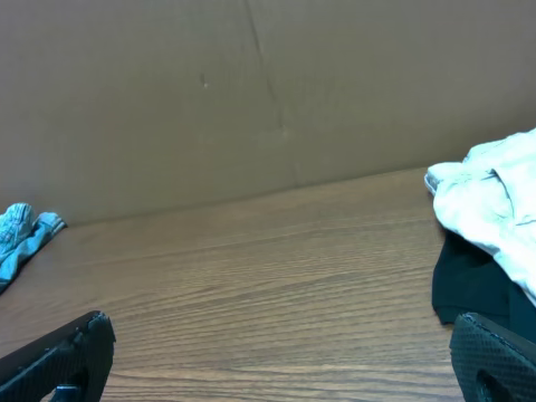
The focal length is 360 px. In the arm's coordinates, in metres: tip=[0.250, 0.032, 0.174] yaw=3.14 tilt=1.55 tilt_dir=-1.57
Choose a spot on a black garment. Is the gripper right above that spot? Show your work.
Black garment: pixel (476, 284)
Spot straight below the gripper: below the picture
Error right in the picture ≈ 0.132 m
Error up in the picture ≈ 0.185 m
Picture right, in the arm's axes = (cos(yaw), sin(yaw)) = (cos(3.14), sin(3.14)) = (-1.000, 0.002)
Picture up, in the arm's axes = (-sin(yaw), cos(yaw)) = (-0.002, -1.000)
Move = error right * picture right + error up * picture up = 0.132 * (-1.000, 0.002) + 0.185 * (-0.002, -1.000) = (-0.132, -0.185) m
Target = tip + move = (0.250, 0.032) + (-0.132, -0.185) = (0.118, -0.153) m
Distance to move = sqrt((-0.132)^2 + (-0.185)^2) = 0.227 m
Lined up (within 0.02 m)? 0.227 >= 0.02, so no
